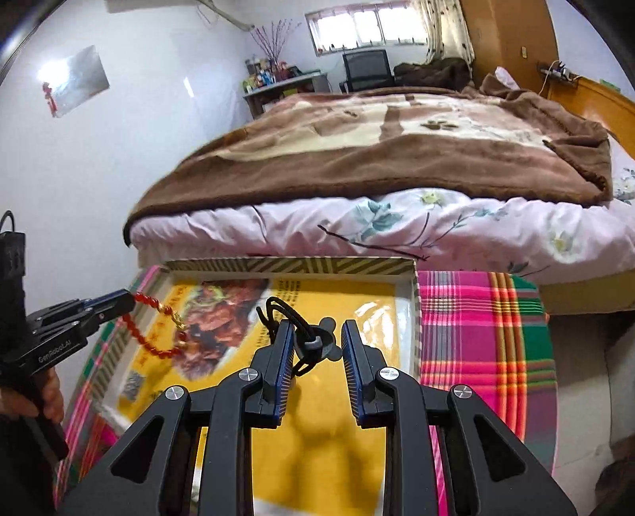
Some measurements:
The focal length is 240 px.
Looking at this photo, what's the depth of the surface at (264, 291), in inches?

10.3

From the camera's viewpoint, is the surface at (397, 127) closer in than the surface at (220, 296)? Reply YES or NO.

NO

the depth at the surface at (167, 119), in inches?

48.2

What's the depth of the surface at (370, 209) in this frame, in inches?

15.8

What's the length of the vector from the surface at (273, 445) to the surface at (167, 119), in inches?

73.1

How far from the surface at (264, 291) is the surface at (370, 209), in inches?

9.4

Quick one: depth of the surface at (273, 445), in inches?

5.8

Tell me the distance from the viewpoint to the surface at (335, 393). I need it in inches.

6.7

